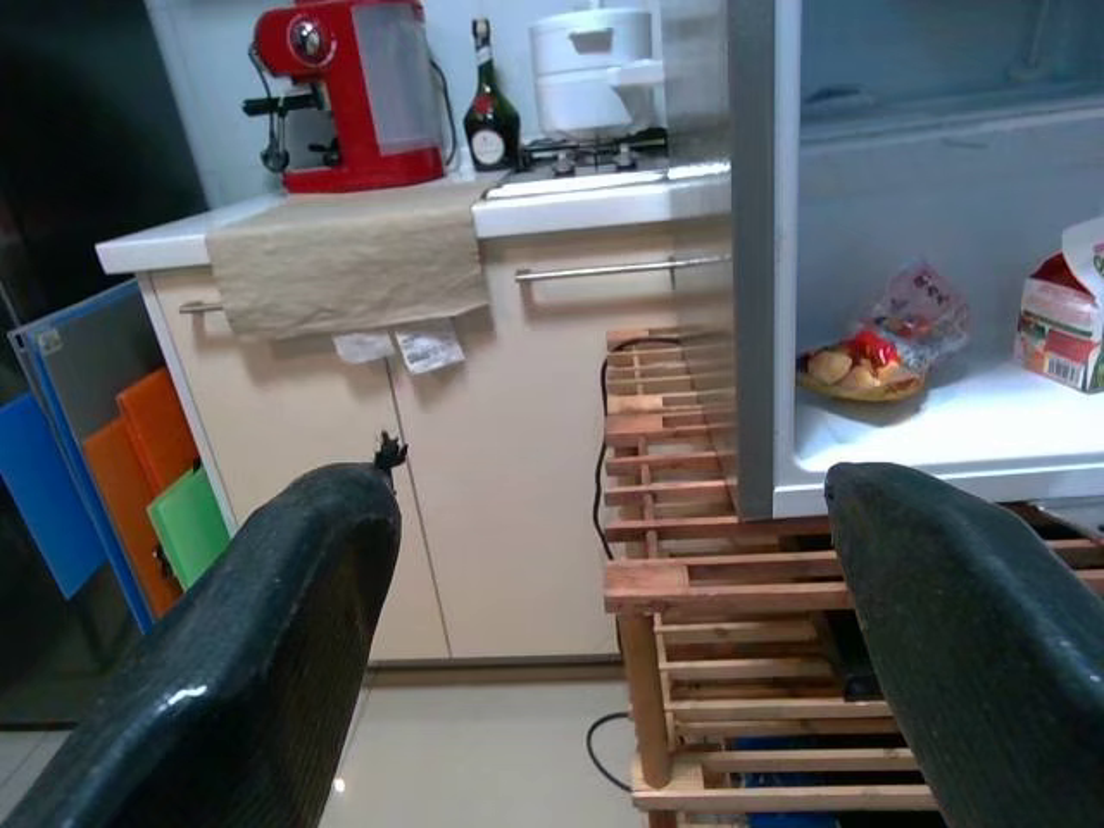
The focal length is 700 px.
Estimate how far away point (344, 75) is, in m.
1.04
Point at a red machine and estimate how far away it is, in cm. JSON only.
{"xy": [345, 97], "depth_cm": 105.4}
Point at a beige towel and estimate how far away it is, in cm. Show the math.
Pixel: (345, 259)
Opposite edges: (215, 276), (479, 247)
Apparent size = √((479 - 215)² + (276 - 247)²) = 266 px
Actual size ≈ 31.9 cm
Depth = focal length × actual size / apparent size = 700 × 31.9 / 266 = 83.9 cm
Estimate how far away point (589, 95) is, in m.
1.00
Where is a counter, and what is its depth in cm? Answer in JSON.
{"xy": [549, 214], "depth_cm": 79.0}
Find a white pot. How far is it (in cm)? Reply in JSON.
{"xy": [595, 61], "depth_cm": 98.0}
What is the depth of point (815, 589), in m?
0.41
